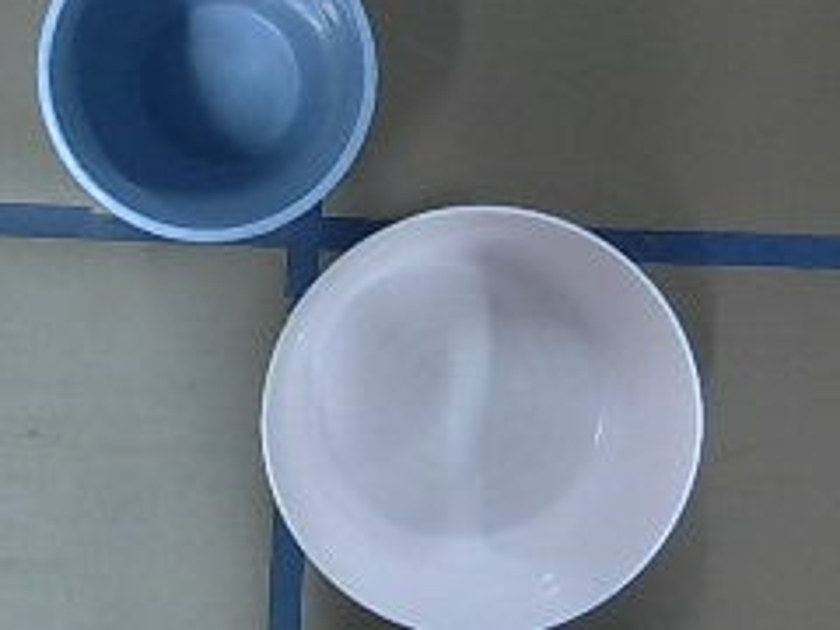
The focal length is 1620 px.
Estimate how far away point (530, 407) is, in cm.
48.2
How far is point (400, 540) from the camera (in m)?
0.483
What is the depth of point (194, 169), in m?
0.479
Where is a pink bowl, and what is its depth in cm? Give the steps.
Pixel: (481, 421)
Edges: (260, 425), (705, 425)
Size in pixels = 705 - 260 = 445 px
Actual size: about 12.4 cm
Distance from the camera = focal length * actual size / size in pixels = 1620 * 12.4 / 445 = 45.1 cm
